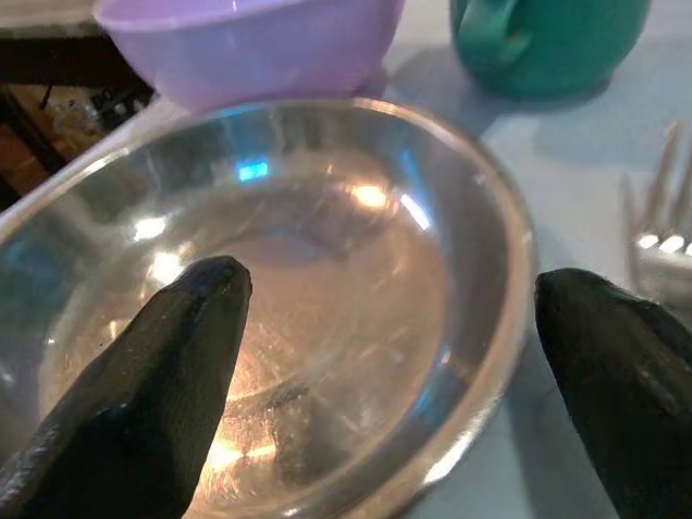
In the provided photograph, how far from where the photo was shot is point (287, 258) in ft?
0.533

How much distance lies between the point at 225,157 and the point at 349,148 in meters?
0.054

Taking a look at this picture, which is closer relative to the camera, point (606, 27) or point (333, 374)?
point (333, 374)

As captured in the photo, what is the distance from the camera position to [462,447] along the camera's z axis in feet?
0.259

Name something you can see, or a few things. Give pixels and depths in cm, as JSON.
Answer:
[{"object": "fork", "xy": [662, 205], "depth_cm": 14.3}]

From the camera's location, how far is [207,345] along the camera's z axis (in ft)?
0.245

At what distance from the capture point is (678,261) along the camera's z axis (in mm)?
126

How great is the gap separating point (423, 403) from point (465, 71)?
18.0cm

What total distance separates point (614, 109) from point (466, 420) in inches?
6.56

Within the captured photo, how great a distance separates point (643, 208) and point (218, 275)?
5.36 inches

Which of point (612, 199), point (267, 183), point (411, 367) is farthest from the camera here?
point (267, 183)

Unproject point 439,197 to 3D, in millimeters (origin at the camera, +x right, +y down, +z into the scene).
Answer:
(31, -21, 146)

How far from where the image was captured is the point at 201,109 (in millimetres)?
196

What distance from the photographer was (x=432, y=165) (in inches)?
5.80

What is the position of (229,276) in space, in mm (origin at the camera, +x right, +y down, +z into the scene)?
(-23, 3, 88)

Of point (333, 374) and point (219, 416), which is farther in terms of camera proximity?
point (333, 374)

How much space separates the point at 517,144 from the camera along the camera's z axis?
7.11 inches

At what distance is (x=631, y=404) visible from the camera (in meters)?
0.066
